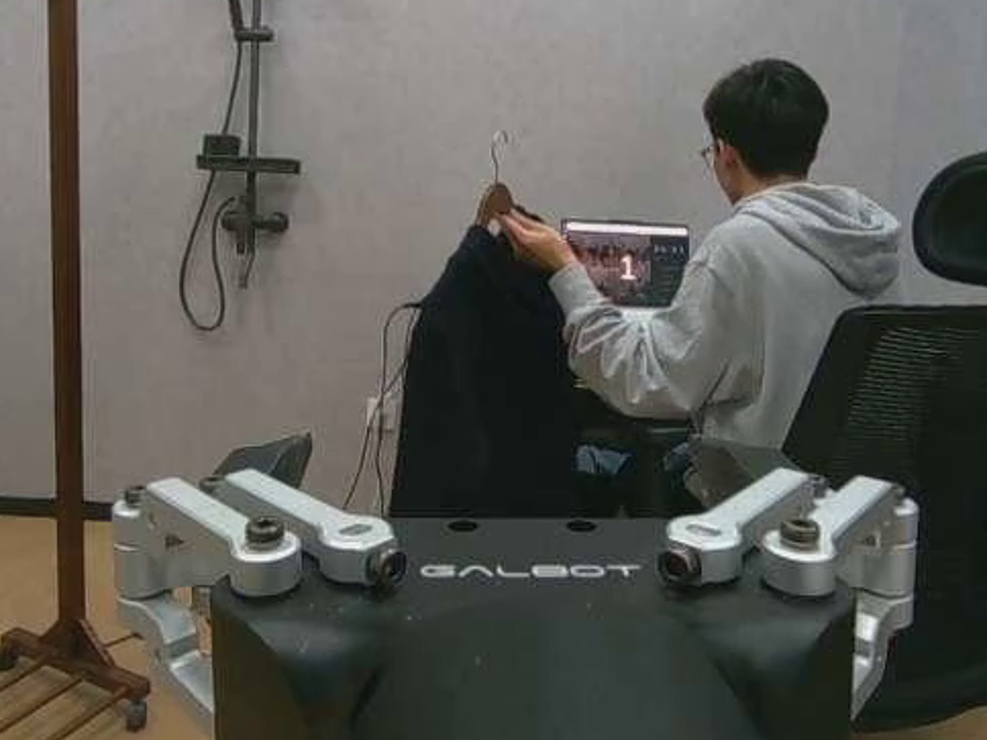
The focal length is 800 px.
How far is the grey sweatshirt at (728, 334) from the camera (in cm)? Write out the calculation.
Physical size ≈ 50.9 cm
Edges: (591, 388), (897, 269)
Apparent size = √((897 − 591)² + (388 − 269)²) = 328 px
Distance = focal length × physical size / apparent size = 800 × 50.9 / 328 = 124.1 cm
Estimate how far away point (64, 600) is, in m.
1.593
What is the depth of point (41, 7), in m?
2.294
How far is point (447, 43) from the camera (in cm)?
226.8
